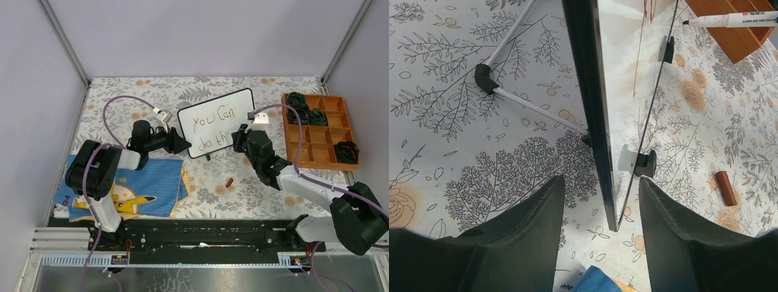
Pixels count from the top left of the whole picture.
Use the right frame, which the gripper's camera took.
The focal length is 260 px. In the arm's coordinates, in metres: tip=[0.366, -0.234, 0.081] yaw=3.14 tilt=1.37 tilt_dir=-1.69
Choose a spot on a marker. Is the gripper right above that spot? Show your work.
Marker: at (731, 19)
Where the gripper would land: (602, 181)
Gap right in the image ≈ 0.081 m
Gap up in the image ≈ 0.128 m
Image right, in the arm's axes = (cos(yaw), sin(yaw)) = (cos(3.14), sin(3.14)) = (-1.000, 0.002)
Image up, in the arm's axes = (-sin(yaw), cos(yaw)) = (-0.002, -1.000)
Move = gap right × image right + gap up × image up = 0.081 × (-1.000, 0.002) + 0.128 × (-0.002, -1.000) = (-0.081, -0.128) m
Target = tip + move = (0.366, -0.234) + (-0.081, -0.128) = (0.285, -0.362) m
Distance to move = √((-0.081)² + (-0.128)²) = 0.151 m
Lined up (within 0.02 m)? 0.151 ≥ 0.02, so no
